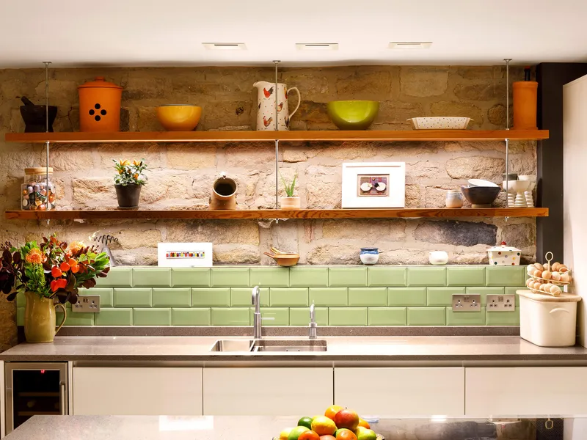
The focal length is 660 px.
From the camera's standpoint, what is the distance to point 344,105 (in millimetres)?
3830

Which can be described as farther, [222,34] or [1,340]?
[1,340]

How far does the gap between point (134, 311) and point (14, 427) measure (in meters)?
0.91

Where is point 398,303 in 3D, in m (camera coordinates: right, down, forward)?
(0.63, 0.50, 3.97)

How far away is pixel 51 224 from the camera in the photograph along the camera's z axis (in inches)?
161

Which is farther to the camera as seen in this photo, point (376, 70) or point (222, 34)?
point (376, 70)

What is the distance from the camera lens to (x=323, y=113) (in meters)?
4.05

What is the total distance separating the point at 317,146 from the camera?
13.3ft

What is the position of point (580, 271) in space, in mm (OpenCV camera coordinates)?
(1596, 288, 3686)

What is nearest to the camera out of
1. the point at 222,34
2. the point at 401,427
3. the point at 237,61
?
the point at 401,427

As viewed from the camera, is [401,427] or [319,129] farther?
[319,129]

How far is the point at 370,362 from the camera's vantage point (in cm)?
349

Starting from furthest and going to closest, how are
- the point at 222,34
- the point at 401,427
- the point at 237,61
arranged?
the point at 237,61, the point at 222,34, the point at 401,427

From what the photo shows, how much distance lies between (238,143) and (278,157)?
26 cm

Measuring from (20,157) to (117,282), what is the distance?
3.23 feet

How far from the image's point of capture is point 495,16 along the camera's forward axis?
2.94 meters

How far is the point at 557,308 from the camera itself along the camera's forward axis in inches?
141

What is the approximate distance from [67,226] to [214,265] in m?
0.95

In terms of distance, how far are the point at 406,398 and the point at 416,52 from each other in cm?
188

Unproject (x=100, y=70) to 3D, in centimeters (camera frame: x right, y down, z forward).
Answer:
(-118, -91, 405)

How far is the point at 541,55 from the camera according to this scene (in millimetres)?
3717

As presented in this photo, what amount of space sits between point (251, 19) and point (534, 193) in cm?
208

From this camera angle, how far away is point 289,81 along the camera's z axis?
4.04 meters
